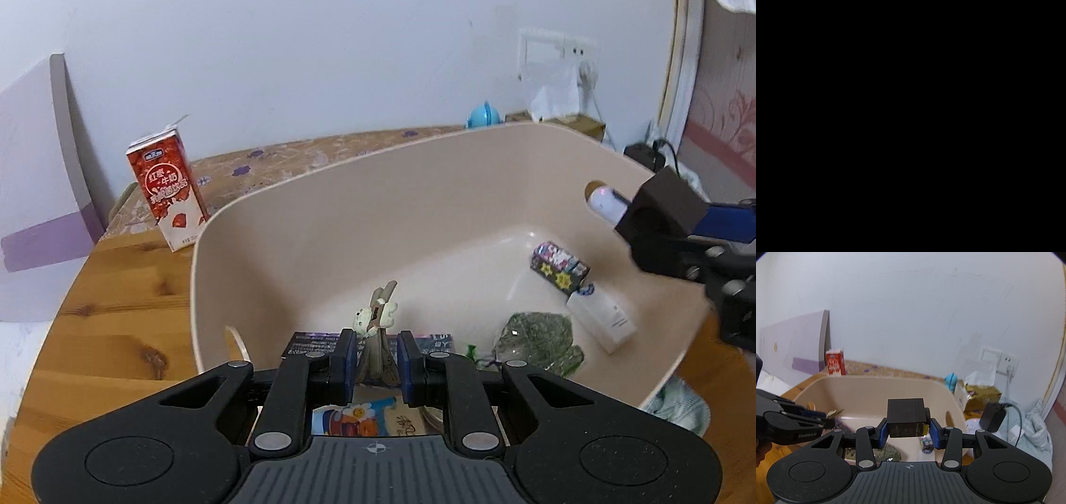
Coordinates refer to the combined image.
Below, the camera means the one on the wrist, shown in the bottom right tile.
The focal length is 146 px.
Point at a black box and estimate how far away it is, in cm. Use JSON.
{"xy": [906, 416], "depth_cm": 13.0}
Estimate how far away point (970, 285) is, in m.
0.41
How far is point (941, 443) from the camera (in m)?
0.10
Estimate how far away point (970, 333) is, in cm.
49.9
